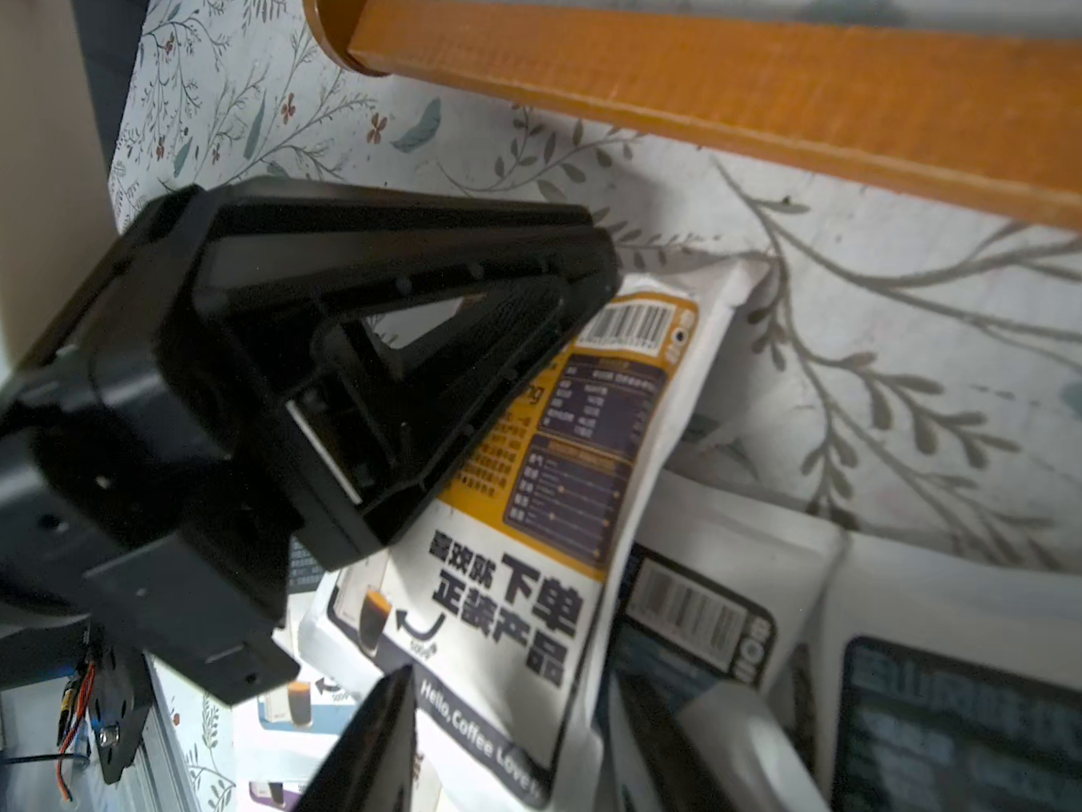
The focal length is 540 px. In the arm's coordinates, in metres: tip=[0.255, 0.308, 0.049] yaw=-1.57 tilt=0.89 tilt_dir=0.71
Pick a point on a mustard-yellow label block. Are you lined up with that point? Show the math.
Mustard-yellow label block: at (499, 462)
Going straight down, the gripper lands at: (523, 705)
Gap right in the picture ≈ -0.017 m
Gap up in the picture ≈ 0.041 m
Picture right, in the arm's axes = (cos(yaw), sin(yaw)) = (cos(-1.57), sin(-1.57)) = (0.001, -1.000)
Picture up, in the arm's axes = (-sin(yaw), cos(yaw)) = (1.000, 0.001)
Move = gap right × picture right + gap up × picture up = -0.017 × (0.001, -1.000) + 0.041 × (1.000, 0.001) = (0.041, 0.017) m
Goal = tip + move = (0.255, 0.308) + (0.041, 0.017) = (0.296, 0.325) m
Distance to move = √(0.041² + 0.017²) = 0.044 m
Lined up (within 0.02 m)? 0.044 ≥ 0.02, so no
